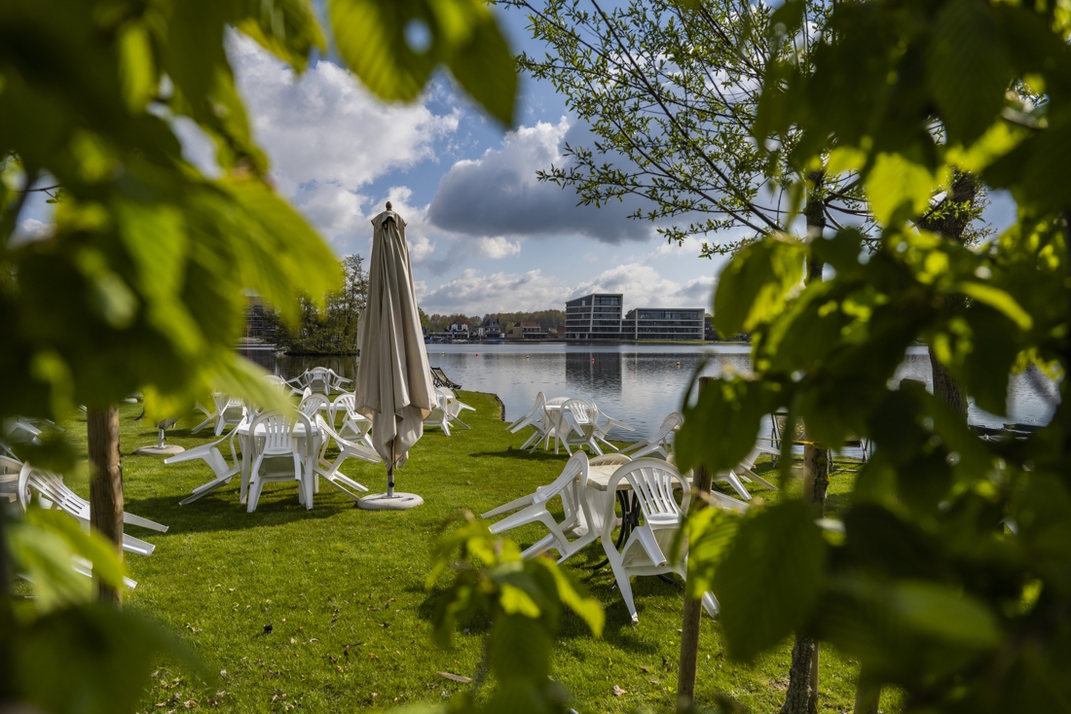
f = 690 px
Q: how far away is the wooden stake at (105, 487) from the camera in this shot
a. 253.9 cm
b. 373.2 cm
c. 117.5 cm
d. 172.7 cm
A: a.
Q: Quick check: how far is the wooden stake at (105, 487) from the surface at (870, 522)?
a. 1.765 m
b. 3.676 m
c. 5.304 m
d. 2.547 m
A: d.
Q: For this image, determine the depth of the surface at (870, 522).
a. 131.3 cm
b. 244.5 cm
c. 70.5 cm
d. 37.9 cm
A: a.
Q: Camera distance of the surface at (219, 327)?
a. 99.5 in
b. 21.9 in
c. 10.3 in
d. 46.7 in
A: d.
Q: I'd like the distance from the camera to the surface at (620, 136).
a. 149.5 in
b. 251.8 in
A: a.
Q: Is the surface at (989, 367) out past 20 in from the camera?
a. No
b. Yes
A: b.
